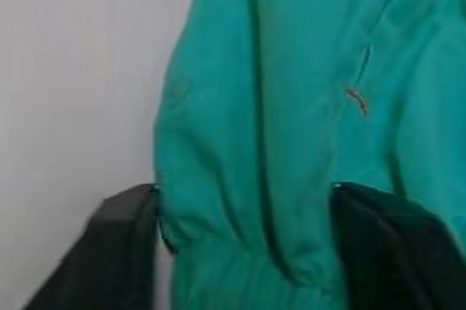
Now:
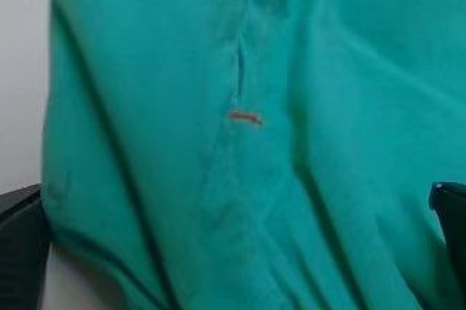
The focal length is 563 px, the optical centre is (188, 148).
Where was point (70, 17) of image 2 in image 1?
moved
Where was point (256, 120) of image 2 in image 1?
moved
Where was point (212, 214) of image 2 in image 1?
moved
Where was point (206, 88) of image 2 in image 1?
moved
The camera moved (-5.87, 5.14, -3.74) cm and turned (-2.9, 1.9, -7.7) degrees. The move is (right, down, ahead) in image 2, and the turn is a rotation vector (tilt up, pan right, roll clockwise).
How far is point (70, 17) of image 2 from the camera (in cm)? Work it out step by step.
In image 1: it moved, so can't triangulate
Depth: about 8.2 cm
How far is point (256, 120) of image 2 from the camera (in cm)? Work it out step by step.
In image 1: it moved, so can't triangulate
Depth: about 9.1 cm
